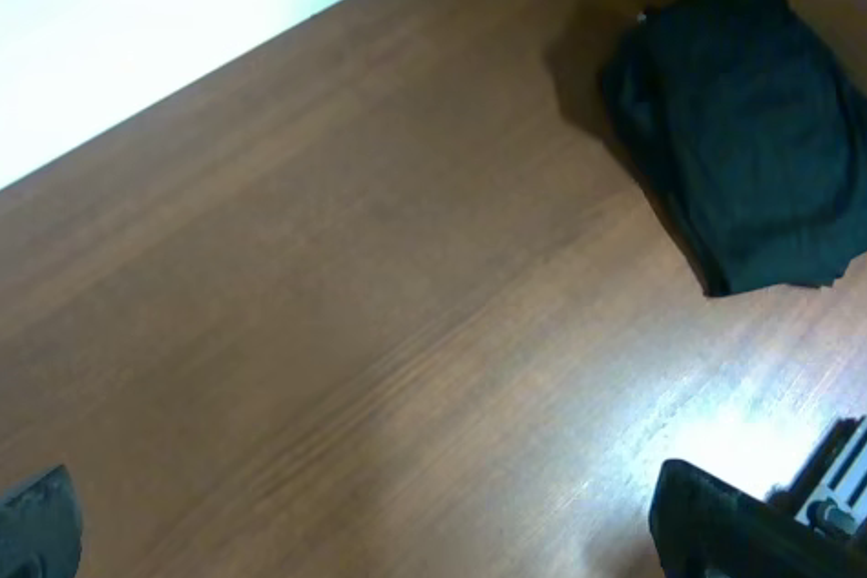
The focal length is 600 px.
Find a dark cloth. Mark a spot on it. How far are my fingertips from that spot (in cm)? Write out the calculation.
Where the fingertips would meet: at (366, 495), depth: about 9.5 cm
Dark cloth: at (743, 119), depth: about 63.8 cm
Ahead = object depth - fingertip depth = 63.8 - 9.5 = 54.3 cm
Right of the fingertips: about 40.4 cm
Down from the fingertips: about -21.5 cm
Straight-line distance = sqrt(ahead^2 + right^2 + down^2) = sqrt(54.3^2 + 40.4^2 + (-21.5)^2) = 71.0 cm
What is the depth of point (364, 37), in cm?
73.3
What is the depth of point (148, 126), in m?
0.648
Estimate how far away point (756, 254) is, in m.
0.629
